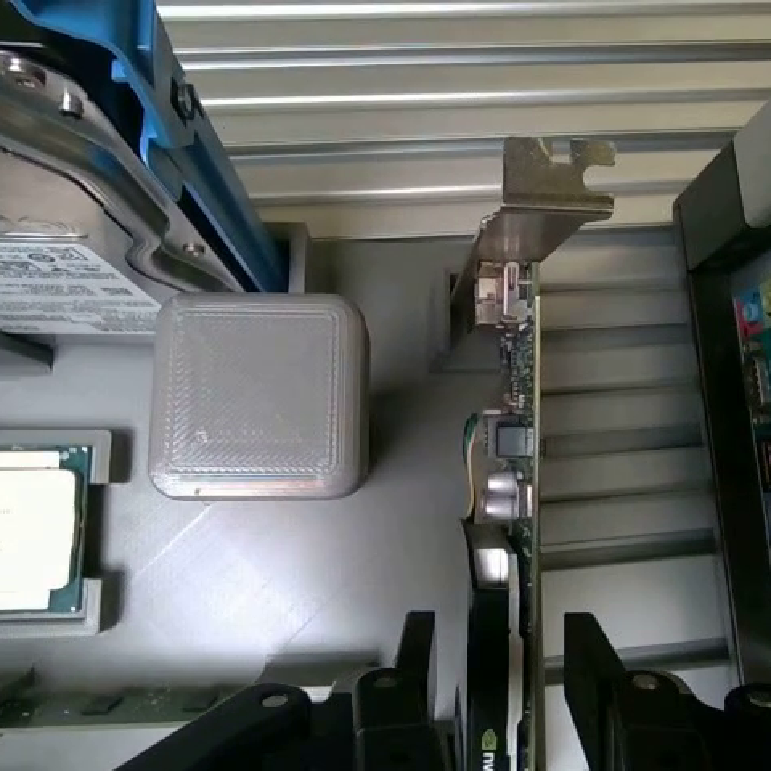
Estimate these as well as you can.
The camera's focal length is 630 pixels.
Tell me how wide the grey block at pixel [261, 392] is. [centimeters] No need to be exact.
Roughly 3cm.
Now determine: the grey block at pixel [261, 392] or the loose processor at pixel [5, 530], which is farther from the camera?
The loose processor is the farther one.
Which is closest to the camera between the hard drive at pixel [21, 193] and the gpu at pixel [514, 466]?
The hard drive is nearer.
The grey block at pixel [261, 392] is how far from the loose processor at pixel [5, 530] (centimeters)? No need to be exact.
Approximately 17cm.
